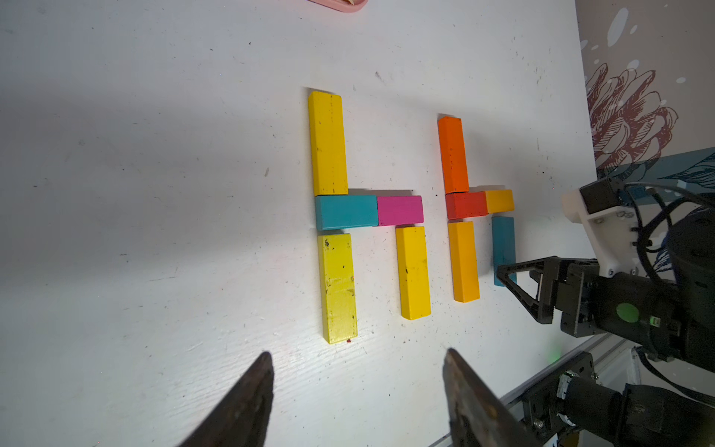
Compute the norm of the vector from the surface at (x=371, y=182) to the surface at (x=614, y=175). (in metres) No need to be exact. 0.62 m
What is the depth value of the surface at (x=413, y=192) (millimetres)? 289 mm
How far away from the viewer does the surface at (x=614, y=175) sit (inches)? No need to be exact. 21 in
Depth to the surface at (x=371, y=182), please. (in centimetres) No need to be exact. 26 cm
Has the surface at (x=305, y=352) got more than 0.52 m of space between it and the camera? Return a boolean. false
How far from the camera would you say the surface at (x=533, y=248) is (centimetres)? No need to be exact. 39 cm
